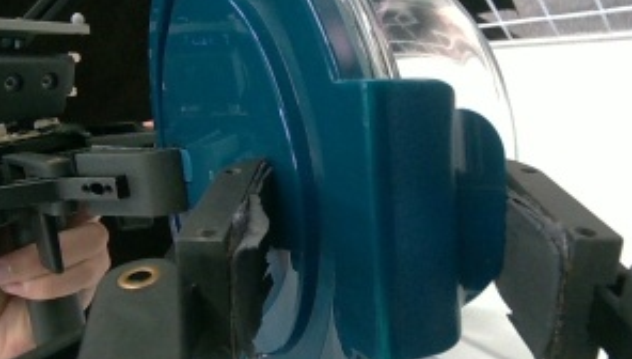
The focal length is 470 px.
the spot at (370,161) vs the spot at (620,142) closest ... spot at (370,161)
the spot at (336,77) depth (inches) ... 3.0
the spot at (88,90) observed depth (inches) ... 43.1
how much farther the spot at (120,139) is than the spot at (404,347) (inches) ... 6.1
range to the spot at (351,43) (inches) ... 3.1
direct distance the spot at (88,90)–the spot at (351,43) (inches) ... 45.8
